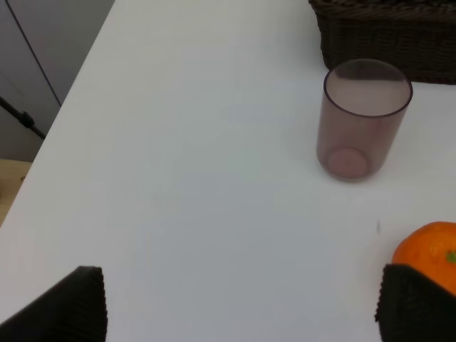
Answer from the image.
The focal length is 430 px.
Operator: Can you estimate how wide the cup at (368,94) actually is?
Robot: Approx. 6.0 centimeters.
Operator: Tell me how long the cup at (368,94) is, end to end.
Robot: Approx. 10.2 centimeters.
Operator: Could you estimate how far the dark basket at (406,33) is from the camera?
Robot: Approx. 38.4 centimeters.
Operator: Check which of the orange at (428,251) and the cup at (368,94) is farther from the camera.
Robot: The cup.
